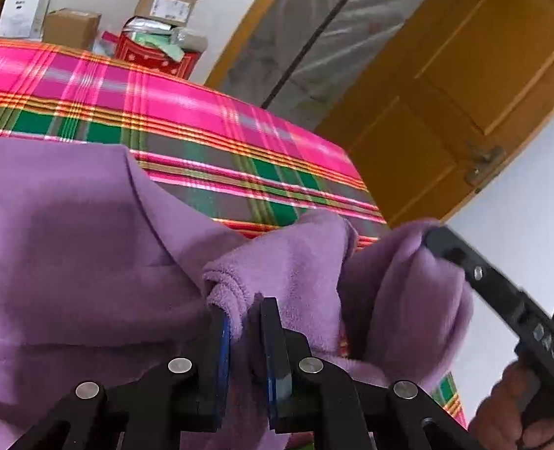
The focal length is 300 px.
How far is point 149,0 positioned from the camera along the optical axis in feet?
2.434

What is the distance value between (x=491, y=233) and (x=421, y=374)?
4.008ft

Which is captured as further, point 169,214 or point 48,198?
point 169,214

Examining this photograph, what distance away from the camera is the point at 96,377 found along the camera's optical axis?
13.3 cm

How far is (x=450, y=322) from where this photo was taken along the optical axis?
138 millimetres

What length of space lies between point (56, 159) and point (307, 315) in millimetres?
212

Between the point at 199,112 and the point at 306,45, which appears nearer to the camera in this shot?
the point at 199,112

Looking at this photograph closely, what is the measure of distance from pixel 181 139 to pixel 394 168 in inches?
45.33

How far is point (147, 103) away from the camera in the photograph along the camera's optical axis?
328mm

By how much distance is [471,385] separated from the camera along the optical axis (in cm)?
95.7

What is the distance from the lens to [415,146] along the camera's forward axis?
119.4 cm

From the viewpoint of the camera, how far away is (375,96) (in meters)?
1.481

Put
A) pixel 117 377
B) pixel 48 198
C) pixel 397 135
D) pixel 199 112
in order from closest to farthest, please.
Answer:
pixel 117 377 → pixel 48 198 → pixel 199 112 → pixel 397 135

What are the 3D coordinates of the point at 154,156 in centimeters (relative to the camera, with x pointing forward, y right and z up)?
(28.1, -12.1, 6.9)

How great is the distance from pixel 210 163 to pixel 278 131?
19.8 centimetres

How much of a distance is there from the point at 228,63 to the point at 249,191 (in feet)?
3.454

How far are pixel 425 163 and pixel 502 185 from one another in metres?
0.374

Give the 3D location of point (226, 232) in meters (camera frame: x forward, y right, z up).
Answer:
(0.248, -0.042, -0.007)

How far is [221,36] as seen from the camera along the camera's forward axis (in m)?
1.041

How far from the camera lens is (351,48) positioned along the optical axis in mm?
1482

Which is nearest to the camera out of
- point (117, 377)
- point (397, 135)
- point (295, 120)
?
point (117, 377)

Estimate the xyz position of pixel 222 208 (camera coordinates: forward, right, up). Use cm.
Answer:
(29.5, -5.3, 1.6)

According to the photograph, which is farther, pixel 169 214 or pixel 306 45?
pixel 306 45
